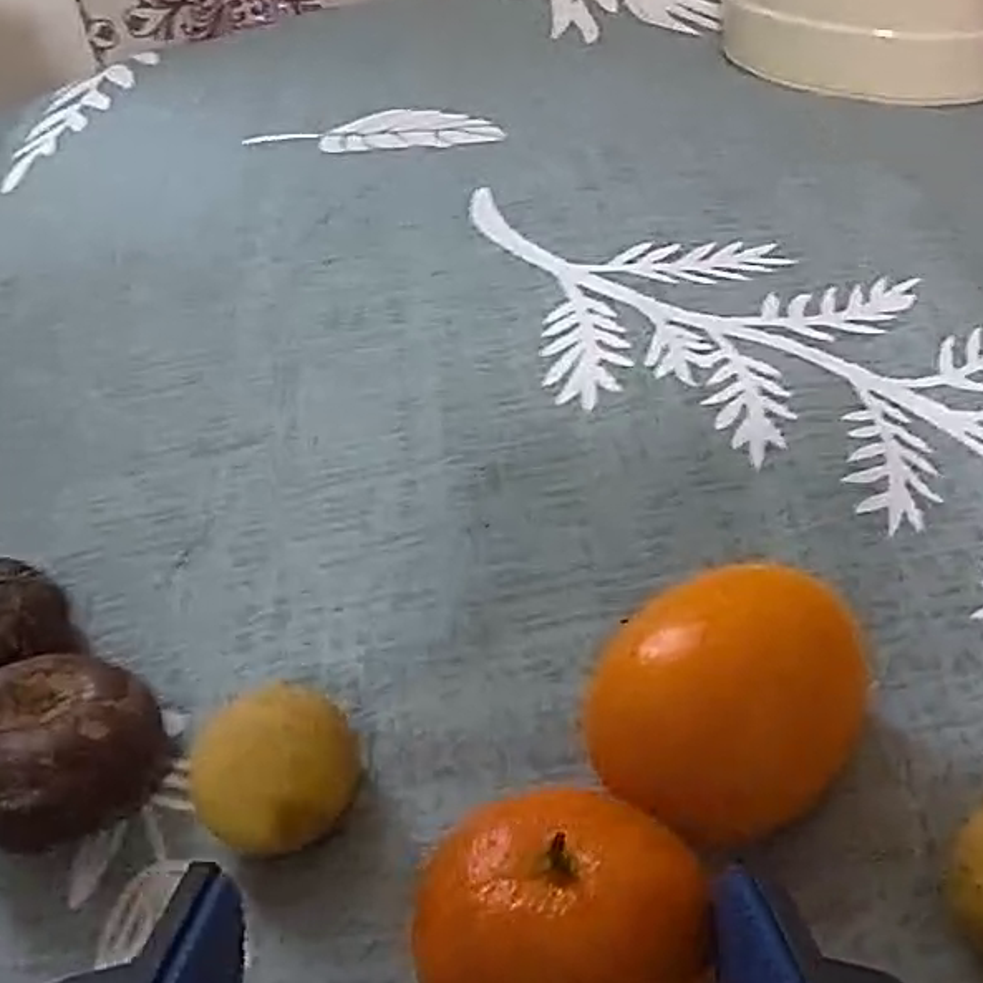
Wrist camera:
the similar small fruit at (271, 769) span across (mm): 28
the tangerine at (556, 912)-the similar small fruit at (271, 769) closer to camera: tangerine
